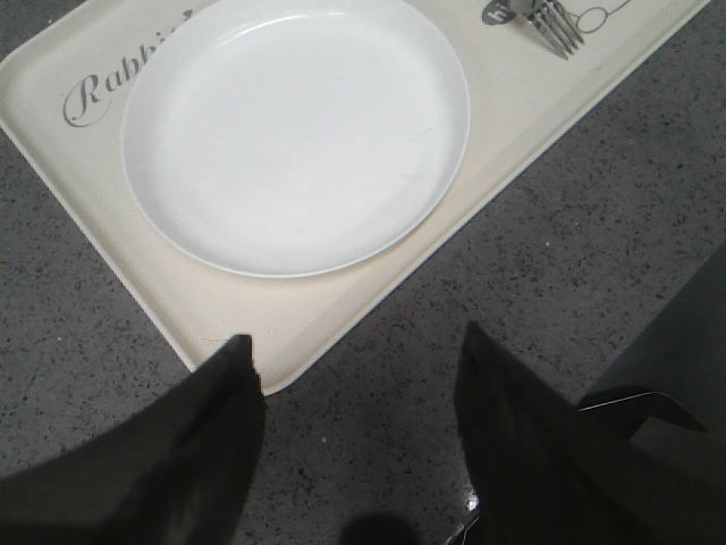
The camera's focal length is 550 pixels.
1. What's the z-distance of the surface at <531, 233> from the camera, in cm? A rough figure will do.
Roughly 28 centimetres.
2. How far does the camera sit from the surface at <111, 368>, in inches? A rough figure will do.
11 inches.
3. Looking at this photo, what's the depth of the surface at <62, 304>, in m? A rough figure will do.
Roughly 0.29 metres.
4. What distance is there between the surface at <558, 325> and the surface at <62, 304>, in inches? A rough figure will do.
Somewhere around 10 inches.
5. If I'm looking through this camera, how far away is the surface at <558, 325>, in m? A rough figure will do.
I'd estimate 0.26 metres.
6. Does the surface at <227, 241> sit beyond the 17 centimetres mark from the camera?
yes
